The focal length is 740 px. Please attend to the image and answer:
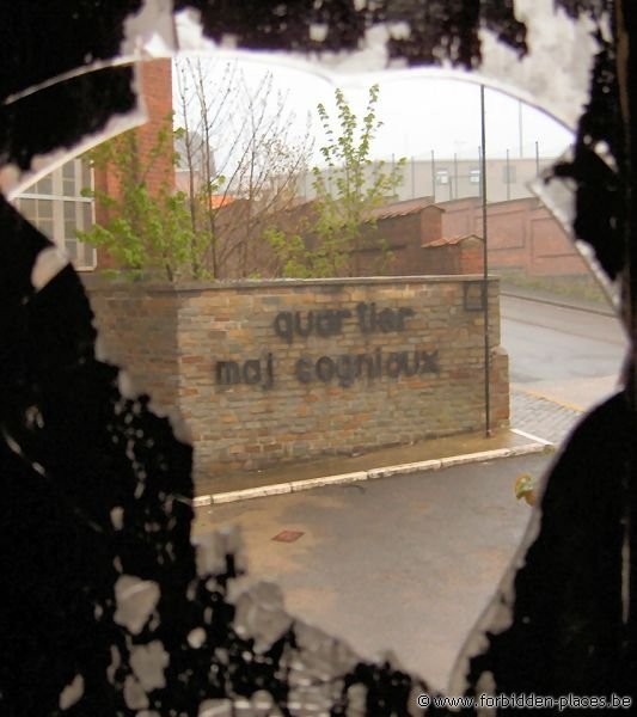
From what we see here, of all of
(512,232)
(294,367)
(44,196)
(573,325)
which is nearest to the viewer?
(44,196)

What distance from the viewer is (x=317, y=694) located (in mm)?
1448

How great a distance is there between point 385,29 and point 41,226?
2.54ft

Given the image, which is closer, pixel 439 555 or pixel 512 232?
pixel 439 555

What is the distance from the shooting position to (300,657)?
4.85ft

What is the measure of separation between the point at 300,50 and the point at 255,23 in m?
0.09

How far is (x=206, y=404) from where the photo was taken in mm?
6828

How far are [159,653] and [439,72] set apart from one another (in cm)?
123

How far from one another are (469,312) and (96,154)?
5573 mm

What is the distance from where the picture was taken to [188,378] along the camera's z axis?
665 centimetres

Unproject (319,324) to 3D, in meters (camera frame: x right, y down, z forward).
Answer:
(0.01, -0.35, 7.62)

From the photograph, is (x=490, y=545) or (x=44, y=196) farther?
(x=490, y=545)

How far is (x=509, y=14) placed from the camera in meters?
1.42

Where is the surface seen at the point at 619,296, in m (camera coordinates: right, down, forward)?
(0.58, -0.12, 1.41)

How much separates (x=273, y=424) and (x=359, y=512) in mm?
1547

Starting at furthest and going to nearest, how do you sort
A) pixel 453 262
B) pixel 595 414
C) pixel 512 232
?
pixel 512 232 → pixel 453 262 → pixel 595 414

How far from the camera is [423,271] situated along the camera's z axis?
9.91 meters

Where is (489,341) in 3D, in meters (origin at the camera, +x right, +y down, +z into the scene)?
(1.93, -0.20, 8.38)

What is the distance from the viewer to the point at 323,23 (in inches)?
53.9

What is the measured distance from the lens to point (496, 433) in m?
8.33

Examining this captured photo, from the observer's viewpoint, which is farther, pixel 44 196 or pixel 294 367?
pixel 294 367

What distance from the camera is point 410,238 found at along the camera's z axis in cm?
1042

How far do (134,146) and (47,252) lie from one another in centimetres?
326
